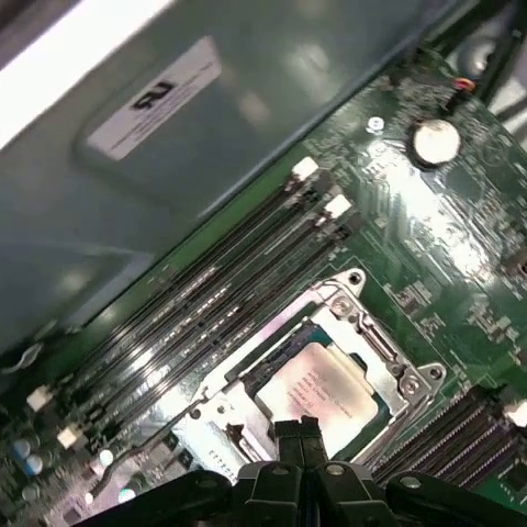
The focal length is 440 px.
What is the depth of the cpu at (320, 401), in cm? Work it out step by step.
Actual size ≈ 4.4 cm
Edge pixels: (284, 364), (354, 437)
Size in the image = √((354 − 284)² + (437 − 364)²) = 101 px
Depth = focal length × actual size ÷ size in the image = 440 × 4.4 ÷ 101 = 19.2 cm
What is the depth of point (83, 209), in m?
0.105
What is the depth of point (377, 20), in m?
0.142
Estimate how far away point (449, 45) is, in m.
0.212
